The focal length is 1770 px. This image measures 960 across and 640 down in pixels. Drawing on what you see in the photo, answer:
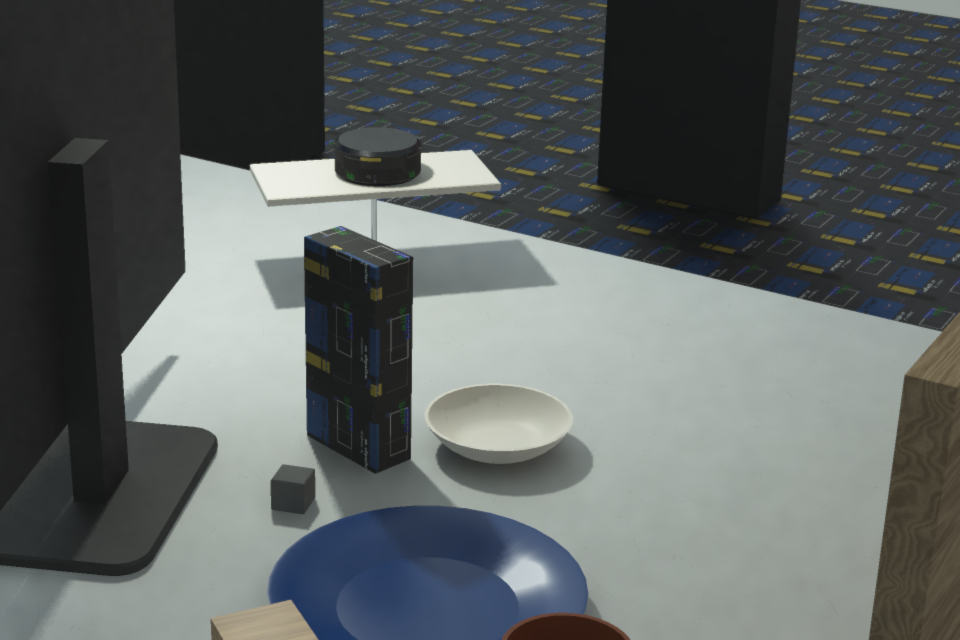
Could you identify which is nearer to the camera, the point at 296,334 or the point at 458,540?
the point at 458,540

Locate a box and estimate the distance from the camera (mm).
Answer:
(358, 347), 1383 mm

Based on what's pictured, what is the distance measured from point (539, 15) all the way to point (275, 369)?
3828 mm

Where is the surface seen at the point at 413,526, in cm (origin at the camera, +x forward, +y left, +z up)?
(131.2, 4.9, -15.3)

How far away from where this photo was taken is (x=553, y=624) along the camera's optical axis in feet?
3.469

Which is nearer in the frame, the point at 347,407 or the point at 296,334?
the point at 347,407

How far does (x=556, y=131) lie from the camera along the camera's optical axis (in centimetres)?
424.6

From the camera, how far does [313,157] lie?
4.024m

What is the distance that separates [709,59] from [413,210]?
1825 mm

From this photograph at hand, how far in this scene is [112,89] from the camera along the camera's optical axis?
1.359 metres

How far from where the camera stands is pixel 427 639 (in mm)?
1196

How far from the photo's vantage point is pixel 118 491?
53.41 inches

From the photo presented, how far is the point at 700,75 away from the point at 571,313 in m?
2.060

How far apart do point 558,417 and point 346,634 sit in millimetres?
339

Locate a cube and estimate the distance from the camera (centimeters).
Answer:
(293,489), 134.4 centimeters

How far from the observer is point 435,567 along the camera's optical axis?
1.280 meters

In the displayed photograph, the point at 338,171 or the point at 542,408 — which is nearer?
the point at 542,408

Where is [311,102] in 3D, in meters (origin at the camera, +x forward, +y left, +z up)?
(3.967, 0.377, 0.486)

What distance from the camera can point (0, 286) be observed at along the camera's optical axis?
1169 millimetres
